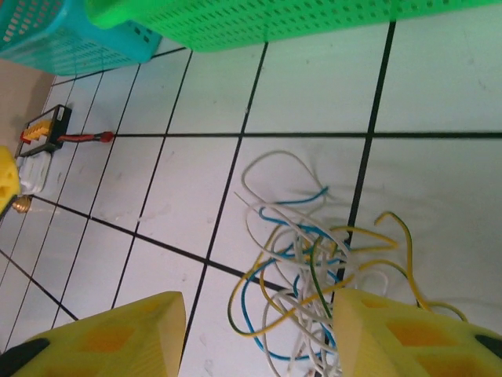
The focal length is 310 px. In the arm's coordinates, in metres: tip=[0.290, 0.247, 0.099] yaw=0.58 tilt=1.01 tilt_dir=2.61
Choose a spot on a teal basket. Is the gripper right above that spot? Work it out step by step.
Teal basket: pixel (48, 35)
Spot straight below the gripper: (356, 311)
Gap right in the image: about -0.216 m
Gap up in the image: about 0.244 m
Image right, in the arm's axes = (cos(yaw), sin(yaw)) = (cos(0.58), sin(0.58)) = (0.836, 0.548)
Image up, in the arm's axes = (-sin(yaw), cos(yaw)) = (-0.548, 0.836)
Move = gap right * image right + gap up * image up = -0.216 * (0.836, 0.548) + 0.244 * (-0.548, 0.836) = (-0.314, 0.086) m
Target = tip + move = (0.290, 0.247) + (-0.314, 0.086) = (-0.024, 0.333) m
Distance to move = sqrt((-0.314)^2 + 0.086^2) = 0.326 m
Lined up (within 0.02 m)? 0.326 >= 0.02, so no
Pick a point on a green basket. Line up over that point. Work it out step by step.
Green basket: pixel (205, 25)
Spot straight below the gripper: (356, 311)
Gap right in the image: about -0.068 m
Gap up in the image: about 0.205 m
Image right, in the arm's axes = (cos(yaw), sin(yaw)) = (cos(0.58), sin(0.58)) = (0.836, 0.548)
Image up, in the arm's axes = (-sin(yaw), cos(yaw)) = (-0.548, 0.836)
Move = gap right * image right + gap up * image up = -0.068 * (0.836, 0.548) + 0.205 * (-0.548, 0.836) = (-0.169, 0.134) m
Target = tip + move = (0.290, 0.247) + (-0.169, 0.134) = (0.121, 0.381) m
Distance to move = sqrt((-0.169)^2 + 0.134^2) = 0.216 m
Lined up already (within 0.02 m)? 0.216 >= 0.02, so no
